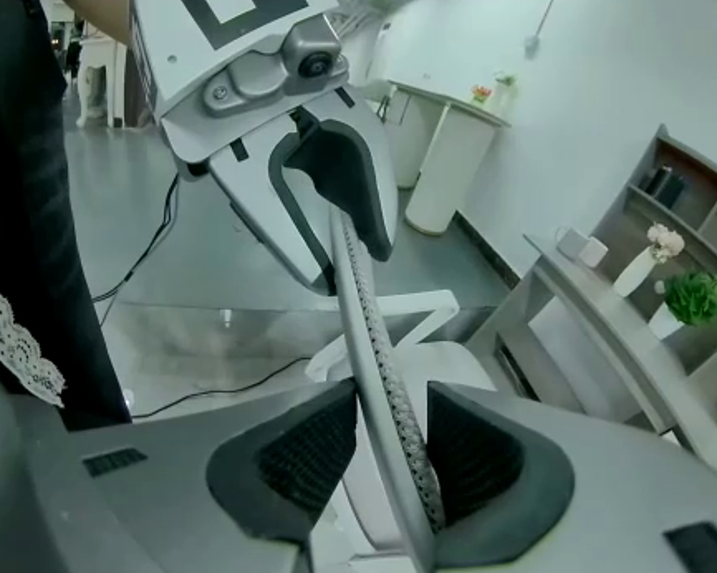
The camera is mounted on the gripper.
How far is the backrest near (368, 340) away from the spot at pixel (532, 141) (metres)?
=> ~1.558 metres
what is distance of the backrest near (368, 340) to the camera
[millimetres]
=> ~115 millimetres
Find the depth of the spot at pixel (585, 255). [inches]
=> ~26.6 inches
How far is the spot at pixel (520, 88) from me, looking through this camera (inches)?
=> ~41.1 inches
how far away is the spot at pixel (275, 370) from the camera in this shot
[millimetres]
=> ~946 millimetres
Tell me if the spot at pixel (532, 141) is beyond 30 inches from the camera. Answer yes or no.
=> yes
